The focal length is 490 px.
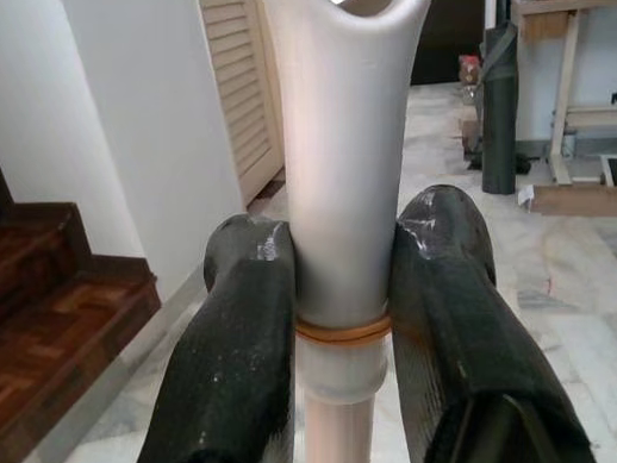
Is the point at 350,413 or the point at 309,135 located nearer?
the point at 309,135

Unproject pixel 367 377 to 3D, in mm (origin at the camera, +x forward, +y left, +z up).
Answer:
(109, -13, -32)

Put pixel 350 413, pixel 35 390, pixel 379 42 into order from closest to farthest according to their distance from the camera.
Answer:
1. pixel 379 42
2. pixel 350 413
3. pixel 35 390

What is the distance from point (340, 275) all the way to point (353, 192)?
0.017 m

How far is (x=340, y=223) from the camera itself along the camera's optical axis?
8.3 cm

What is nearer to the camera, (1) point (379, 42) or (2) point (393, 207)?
(1) point (379, 42)

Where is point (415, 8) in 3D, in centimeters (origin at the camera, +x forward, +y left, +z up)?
(6.8, -1.5, 3.2)

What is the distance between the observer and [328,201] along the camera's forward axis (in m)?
0.082

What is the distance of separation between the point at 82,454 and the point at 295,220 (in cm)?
120.1

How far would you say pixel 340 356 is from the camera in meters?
0.102

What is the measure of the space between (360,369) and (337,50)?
6.7 cm

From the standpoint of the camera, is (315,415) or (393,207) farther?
(315,415)

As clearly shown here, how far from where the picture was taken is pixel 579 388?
1.040 m

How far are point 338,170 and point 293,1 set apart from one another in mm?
27

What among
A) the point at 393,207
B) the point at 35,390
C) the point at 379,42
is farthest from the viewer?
the point at 35,390

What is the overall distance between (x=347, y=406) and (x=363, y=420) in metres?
0.011

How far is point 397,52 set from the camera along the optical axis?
7.0 cm

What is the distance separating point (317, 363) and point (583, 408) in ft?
3.626

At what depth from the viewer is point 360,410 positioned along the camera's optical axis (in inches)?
4.62

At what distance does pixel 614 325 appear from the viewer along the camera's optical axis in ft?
3.857

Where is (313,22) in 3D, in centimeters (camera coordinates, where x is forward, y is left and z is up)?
(6.6, -0.1, 2.9)

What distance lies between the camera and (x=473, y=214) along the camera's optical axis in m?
0.109

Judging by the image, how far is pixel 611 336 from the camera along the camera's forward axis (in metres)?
1.147
